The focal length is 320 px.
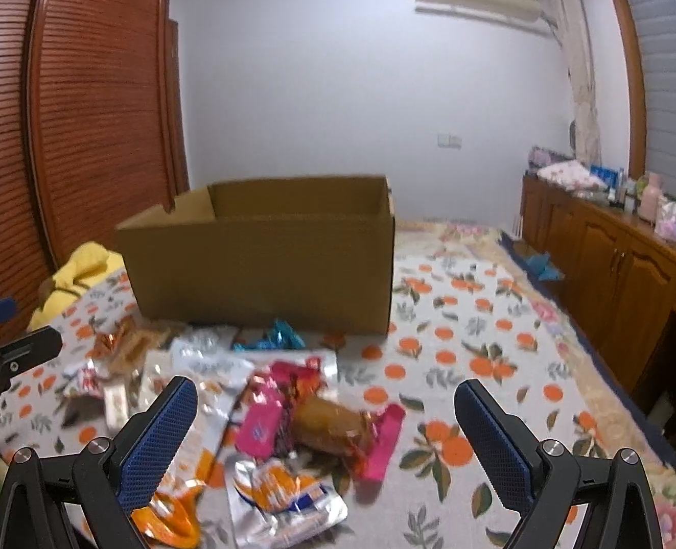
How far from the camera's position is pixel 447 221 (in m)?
2.197

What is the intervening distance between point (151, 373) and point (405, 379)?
22.2 centimetres

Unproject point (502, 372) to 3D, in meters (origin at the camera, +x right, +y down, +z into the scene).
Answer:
(0.151, 0.087, 0.250)

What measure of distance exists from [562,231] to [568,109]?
1089 mm

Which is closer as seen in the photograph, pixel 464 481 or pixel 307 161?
pixel 464 481

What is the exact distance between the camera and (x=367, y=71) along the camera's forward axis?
1.787 metres

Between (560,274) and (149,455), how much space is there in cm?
194.3

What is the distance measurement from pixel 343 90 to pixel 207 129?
41.14 inches

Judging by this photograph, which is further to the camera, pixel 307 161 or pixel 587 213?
pixel 307 161

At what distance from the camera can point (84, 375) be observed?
8.55 inches

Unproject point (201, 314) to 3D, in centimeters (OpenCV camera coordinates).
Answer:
(-15.3, 4.3, 32.7)

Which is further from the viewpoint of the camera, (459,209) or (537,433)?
(459,209)

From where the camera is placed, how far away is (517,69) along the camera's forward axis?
1.605 m

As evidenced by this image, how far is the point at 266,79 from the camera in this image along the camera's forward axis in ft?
6.120

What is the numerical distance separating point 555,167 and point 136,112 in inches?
86.74

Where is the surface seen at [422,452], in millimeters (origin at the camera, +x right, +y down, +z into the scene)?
(59, 122, 186)

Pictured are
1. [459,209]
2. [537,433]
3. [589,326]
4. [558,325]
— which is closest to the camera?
[537,433]

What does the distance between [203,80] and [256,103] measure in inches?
19.43

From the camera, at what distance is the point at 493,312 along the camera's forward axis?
0.338 meters

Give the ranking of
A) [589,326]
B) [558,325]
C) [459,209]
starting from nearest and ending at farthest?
[558,325]
[589,326]
[459,209]

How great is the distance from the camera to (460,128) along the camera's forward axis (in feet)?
6.182

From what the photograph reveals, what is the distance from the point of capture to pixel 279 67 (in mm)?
1819

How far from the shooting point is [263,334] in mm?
318
